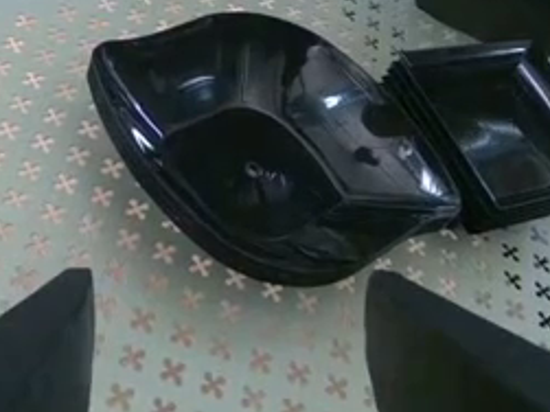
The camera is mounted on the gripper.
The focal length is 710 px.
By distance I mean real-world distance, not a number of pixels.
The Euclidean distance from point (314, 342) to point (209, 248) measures 4.7 cm.
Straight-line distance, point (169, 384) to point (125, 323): 2.0 cm.
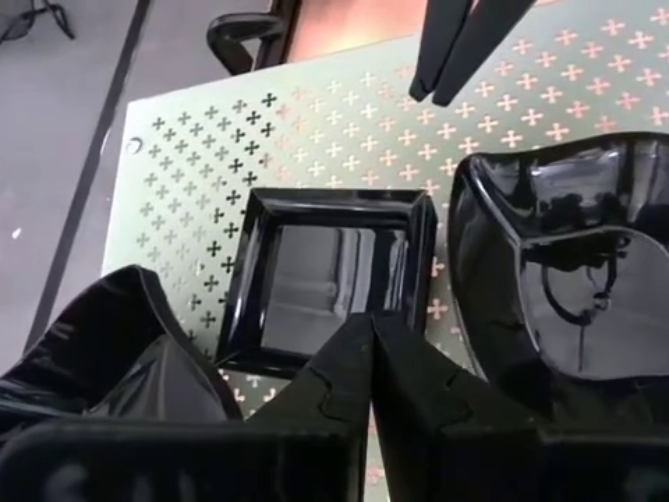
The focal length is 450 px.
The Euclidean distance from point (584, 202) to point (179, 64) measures 187.0 cm.
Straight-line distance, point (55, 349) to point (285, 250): 9.6 cm.
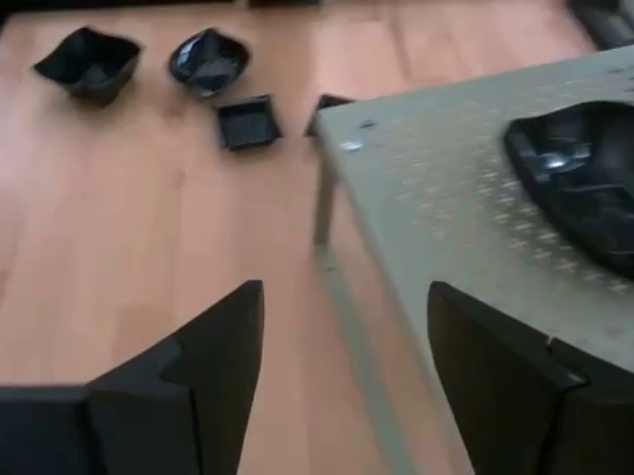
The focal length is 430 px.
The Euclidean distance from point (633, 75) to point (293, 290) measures 26.7 cm.
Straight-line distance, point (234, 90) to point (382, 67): 16.9 cm.
